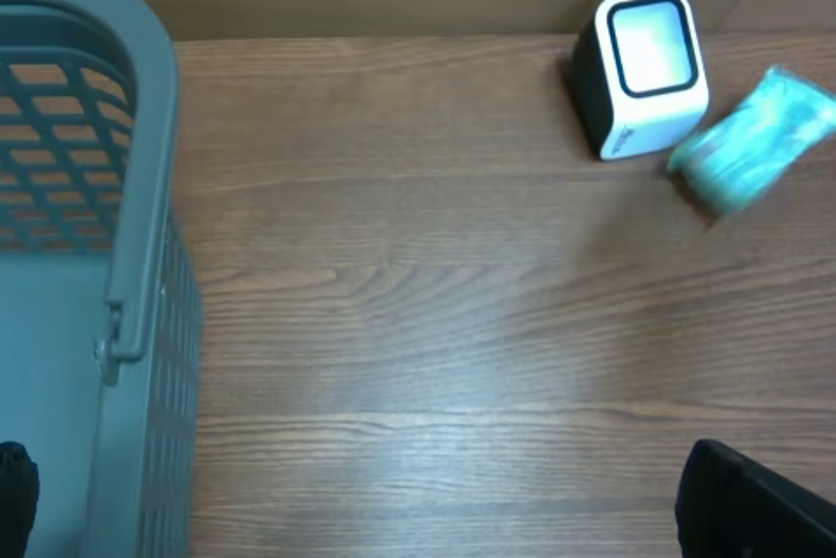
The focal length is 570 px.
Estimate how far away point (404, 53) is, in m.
0.574
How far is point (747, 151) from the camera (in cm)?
46.8
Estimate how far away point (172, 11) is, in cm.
57.4
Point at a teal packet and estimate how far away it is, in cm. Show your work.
Position in the image: (733, 158)
Opposite edges: (734, 111), (785, 169)
Span in pixels = √((785 - 734)² + (169 - 111)²) = 77 px
Physical span ≈ 6.3 cm
Depth = focal length · physical span / span in pixels = 570 · 6.3 / 77 = 46.6 cm
